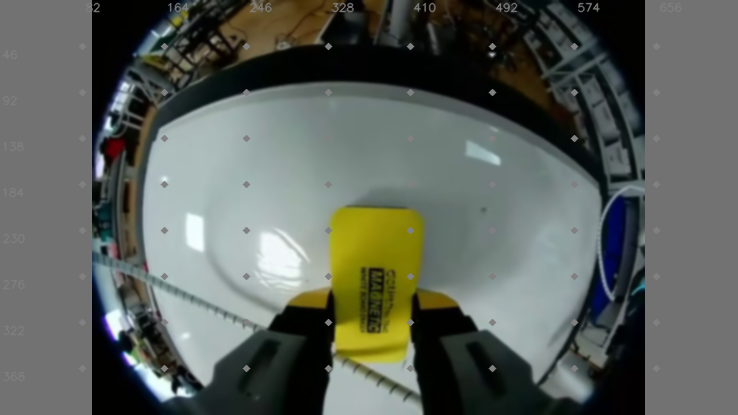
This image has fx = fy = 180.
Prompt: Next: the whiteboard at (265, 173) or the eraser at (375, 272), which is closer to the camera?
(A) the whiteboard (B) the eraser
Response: (B)

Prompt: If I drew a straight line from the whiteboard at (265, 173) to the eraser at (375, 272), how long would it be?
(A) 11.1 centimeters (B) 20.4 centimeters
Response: (A)

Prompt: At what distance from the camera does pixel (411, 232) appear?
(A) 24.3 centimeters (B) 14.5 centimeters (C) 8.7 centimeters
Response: (C)

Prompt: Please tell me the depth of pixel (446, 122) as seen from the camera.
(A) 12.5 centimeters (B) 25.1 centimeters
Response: (A)

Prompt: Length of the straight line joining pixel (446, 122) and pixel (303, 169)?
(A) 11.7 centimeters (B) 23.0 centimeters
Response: (A)

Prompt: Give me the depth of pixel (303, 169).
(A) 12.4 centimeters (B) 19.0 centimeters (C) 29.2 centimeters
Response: (A)

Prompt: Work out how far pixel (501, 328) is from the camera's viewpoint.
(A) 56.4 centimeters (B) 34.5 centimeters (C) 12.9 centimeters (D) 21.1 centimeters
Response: (C)

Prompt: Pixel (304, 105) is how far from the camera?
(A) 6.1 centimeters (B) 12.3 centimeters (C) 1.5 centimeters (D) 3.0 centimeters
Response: (B)

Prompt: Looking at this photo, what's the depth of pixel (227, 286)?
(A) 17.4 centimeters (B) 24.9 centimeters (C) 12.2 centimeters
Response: (C)

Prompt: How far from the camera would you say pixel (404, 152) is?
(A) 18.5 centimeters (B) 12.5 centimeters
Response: (B)

